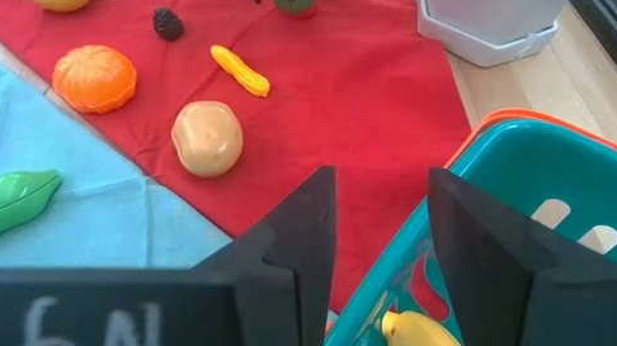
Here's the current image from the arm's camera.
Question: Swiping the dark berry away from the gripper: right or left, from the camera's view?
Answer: Left.

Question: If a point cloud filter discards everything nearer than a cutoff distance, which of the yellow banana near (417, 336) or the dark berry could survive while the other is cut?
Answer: The dark berry.

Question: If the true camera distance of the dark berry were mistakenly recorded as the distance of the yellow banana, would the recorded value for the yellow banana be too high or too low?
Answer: Too high.

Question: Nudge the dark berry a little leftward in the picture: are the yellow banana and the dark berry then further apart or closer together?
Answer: Further apart.

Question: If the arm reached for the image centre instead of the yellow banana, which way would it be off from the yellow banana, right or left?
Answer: Left.

